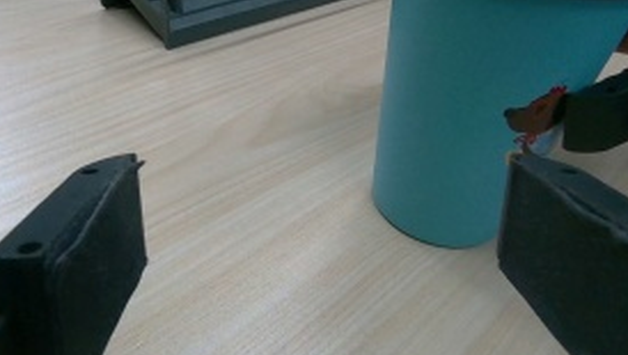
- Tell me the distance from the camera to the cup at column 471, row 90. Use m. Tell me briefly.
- Somewhere near 0.165 meters.
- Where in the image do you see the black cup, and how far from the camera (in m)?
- I don't see the black cup anywhere in the frame.
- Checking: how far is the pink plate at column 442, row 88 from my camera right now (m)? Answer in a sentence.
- I don't see any pink plate in this image.
